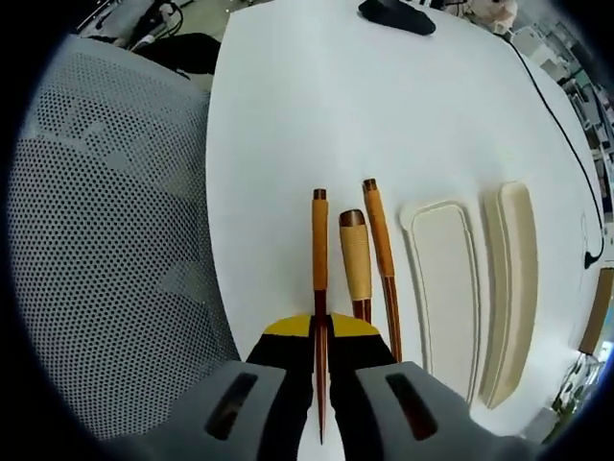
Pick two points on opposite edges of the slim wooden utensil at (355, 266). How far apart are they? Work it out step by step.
Physical size ~ 1.5 cm
Edges: (345, 268), (370, 264)
Size in the image = sqrt((370 - 345)**2 + (268 - 264)**2) = 25 px
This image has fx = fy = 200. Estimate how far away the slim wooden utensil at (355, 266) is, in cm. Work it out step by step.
Distance = focal length * physical size / size in the image = 200 * 1.5 / 25 = 12.0 cm
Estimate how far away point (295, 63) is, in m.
0.139
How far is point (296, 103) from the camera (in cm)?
13.4
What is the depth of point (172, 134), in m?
0.122
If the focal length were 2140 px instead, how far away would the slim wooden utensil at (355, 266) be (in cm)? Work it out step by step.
Distance = focal length * physical size / size in the image = 2140 * 1.5 / 25 = 128.4 cm
